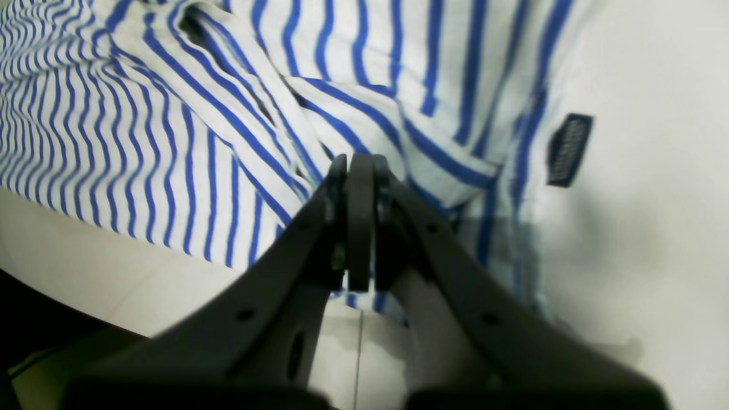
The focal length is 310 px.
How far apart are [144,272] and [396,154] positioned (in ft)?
0.762

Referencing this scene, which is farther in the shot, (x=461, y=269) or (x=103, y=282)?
(x=103, y=282)

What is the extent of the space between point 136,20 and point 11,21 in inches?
6.44

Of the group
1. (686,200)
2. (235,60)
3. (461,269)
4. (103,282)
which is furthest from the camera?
(103,282)

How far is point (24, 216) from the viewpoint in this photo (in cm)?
29.9

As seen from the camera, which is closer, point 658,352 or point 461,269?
point 461,269

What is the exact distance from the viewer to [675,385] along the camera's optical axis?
14.7 cm

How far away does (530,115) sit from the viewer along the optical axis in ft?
0.473

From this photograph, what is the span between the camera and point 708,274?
5.38 inches

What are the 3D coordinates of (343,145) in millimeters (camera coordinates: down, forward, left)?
(-33, 174, 13)

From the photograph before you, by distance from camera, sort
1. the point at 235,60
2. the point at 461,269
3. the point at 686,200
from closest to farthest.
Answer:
the point at 461,269
the point at 686,200
the point at 235,60

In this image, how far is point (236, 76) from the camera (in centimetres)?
19.2

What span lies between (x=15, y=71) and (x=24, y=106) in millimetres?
30

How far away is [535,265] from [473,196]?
0.154 ft

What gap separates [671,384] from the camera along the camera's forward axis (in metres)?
0.148

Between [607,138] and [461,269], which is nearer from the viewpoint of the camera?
[461,269]

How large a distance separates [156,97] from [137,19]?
0.162 ft

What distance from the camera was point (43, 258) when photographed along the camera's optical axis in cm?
30.0

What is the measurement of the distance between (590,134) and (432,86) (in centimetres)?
7.6

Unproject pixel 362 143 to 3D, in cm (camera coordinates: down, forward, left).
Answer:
(-3.4, 17.1, 0.2)

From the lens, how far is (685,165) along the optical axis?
0.133 meters

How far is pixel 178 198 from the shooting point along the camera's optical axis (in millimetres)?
225

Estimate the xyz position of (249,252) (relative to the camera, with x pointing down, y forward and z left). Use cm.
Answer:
(3.2, 21.2, 7.9)
